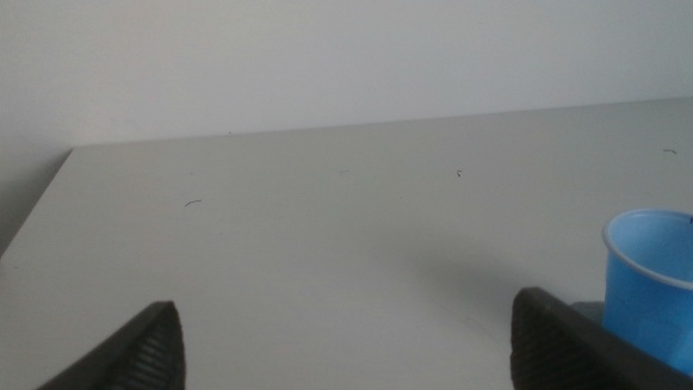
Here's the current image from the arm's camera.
depth margin the spot at (104,78) over the spot at (314,197): 8.9 centimetres.
spatial distance the spot at (402,122) to the spot at (314,197): 20.8 centimetres.
lens-to-spot at (70,283) distance: 40.0 centimetres.
the spot at (520,222) distance from lens: 45.4 centimetres.
which nearer the spot at (583,203) vs the spot at (178,80): The spot at (583,203).
